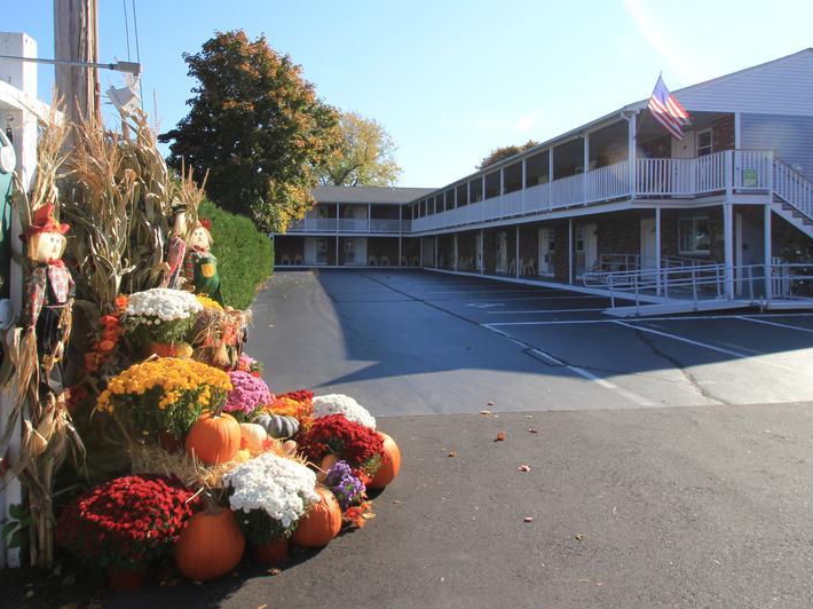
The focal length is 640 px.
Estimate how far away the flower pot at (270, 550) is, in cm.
326.2
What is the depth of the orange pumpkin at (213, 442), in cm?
364.5
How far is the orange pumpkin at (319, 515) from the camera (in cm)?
340.4
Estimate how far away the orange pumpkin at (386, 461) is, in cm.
422.7
